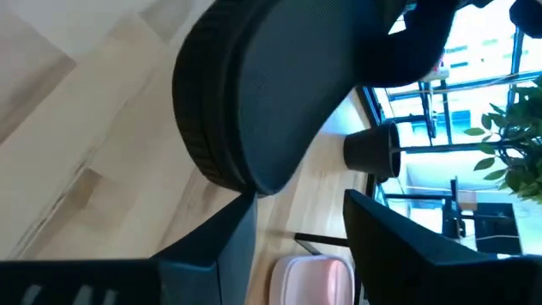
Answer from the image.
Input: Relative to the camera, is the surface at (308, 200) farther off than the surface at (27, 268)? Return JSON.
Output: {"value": true}
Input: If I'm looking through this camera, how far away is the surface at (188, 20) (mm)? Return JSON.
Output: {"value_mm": 280}
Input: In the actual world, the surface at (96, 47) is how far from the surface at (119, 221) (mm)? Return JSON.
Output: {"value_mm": 130}
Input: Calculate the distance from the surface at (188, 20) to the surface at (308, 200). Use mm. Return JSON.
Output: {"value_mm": 322}
